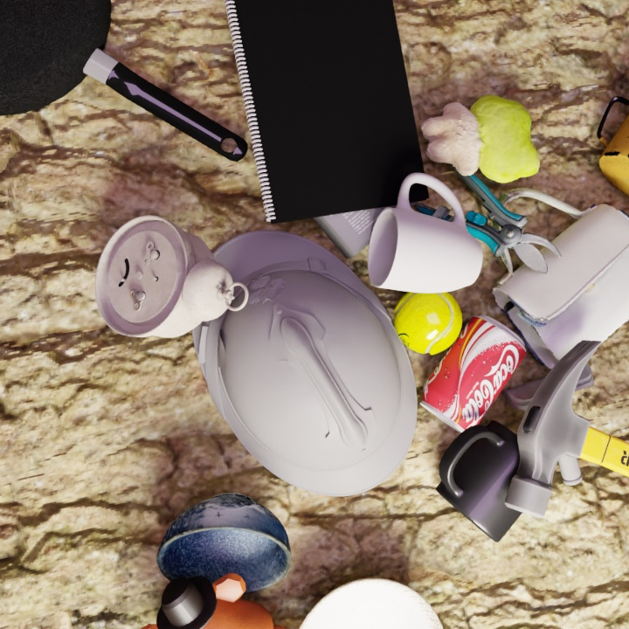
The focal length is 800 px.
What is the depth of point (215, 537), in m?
0.686
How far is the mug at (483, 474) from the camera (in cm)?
76.0
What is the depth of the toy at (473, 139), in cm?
78.6
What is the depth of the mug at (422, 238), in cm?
72.4
